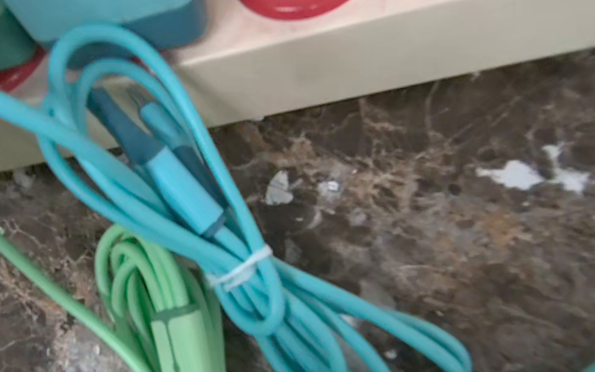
Question: Find the distance between the beige power strip at (x=409, y=31) and the camera. Give it in cm. Leave out the unit.
Answer: 11.3

Question: How much distance lies between the spot at pixel (x=47, y=187) and the beige power strip at (x=409, y=31), point to point, in cm? Leave out the unit.
Answer: 11.9

Question: For the spot at pixel (x=501, y=77) and the spot at pixel (x=147, y=8), whose distance to the camera is larger?
Answer: spot at pixel (x=501, y=77)

Question: I need to know which of the spot at pixel (x=57, y=70) and the spot at pixel (x=407, y=168) is farther from the camera.
Answer: spot at pixel (x=407, y=168)

